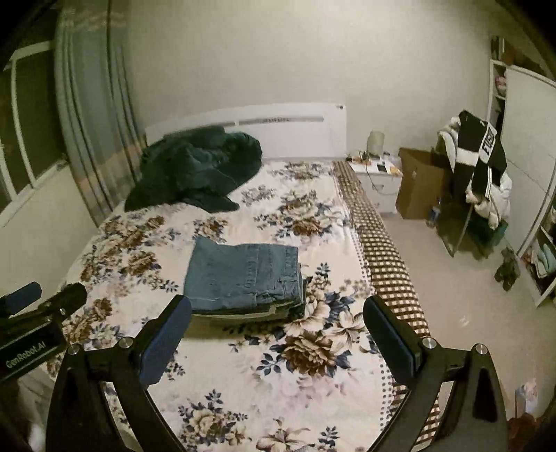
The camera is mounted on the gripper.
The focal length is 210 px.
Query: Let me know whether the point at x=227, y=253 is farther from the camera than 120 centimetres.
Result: No
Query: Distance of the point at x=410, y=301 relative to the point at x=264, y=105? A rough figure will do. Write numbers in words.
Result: One hundred seventy-one centimetres
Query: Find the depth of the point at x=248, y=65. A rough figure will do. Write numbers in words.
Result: One hundred thirty-four centimetres
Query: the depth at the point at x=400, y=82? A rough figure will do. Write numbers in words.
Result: One hundred thirty-three centimetres
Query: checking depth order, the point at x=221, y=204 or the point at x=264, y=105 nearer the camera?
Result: The point at x=221, y=204
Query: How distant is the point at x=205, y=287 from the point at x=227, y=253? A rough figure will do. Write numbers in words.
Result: Twelve centimetres
